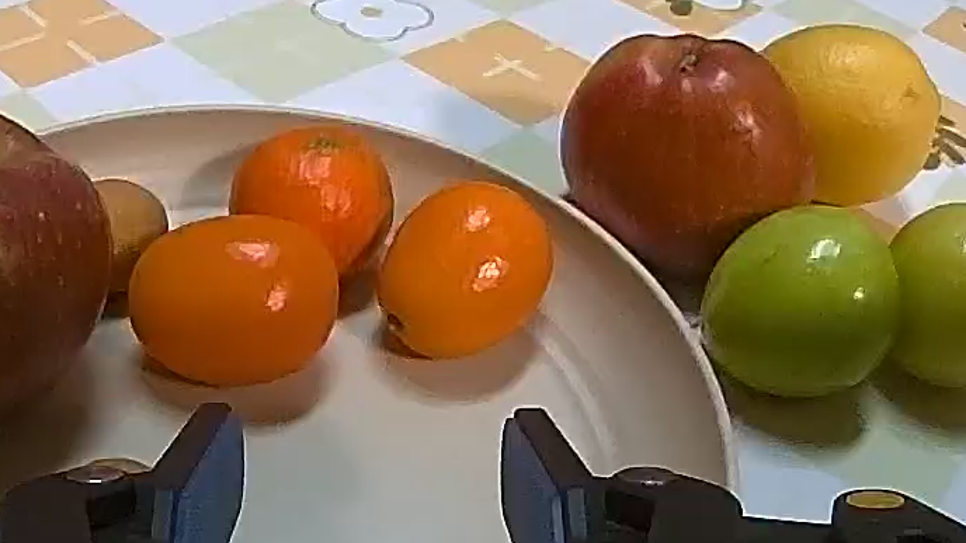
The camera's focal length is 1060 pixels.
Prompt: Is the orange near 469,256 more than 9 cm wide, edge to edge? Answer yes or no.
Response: no

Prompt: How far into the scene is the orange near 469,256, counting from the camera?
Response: 22.5 cm

